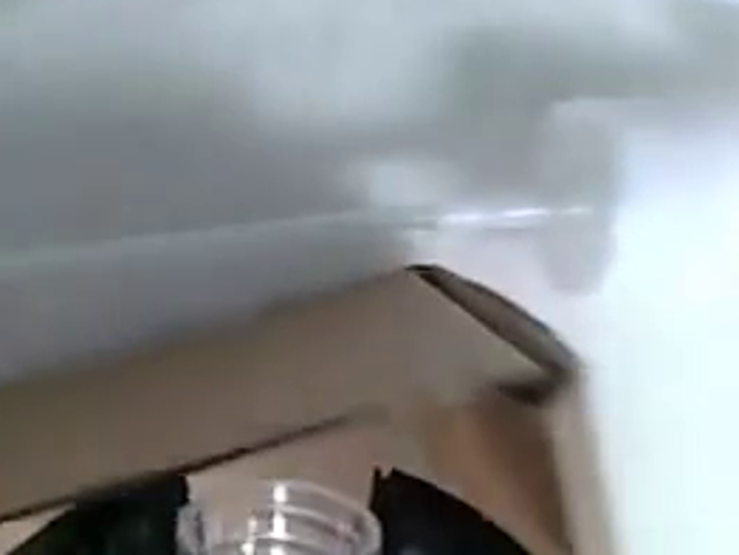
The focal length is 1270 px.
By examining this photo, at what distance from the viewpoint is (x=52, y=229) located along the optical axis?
0.152 m

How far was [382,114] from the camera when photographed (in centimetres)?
15.7

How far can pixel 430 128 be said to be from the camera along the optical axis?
6.24 inches

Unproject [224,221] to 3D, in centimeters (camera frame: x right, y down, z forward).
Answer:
(-1.8, -0.7, 15.5)

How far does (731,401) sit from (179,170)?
80mm

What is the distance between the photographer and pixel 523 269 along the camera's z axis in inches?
6.45

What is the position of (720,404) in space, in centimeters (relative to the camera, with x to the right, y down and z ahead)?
(4.7, 1.7, 17.2)

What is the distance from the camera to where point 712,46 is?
16.4 cm

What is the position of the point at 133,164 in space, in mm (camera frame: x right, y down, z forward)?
(-28, -13, 152)

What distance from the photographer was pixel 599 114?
6.39 inches

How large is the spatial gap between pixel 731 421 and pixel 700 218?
0.028 meters

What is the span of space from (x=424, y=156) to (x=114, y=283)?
41 millimetres

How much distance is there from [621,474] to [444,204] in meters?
0.045

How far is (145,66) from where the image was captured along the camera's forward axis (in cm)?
15.1

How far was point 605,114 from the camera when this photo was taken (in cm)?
16.2

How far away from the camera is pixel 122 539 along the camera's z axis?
0.123m

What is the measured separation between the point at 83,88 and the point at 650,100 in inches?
2.75

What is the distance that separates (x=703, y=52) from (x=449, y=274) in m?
0.042
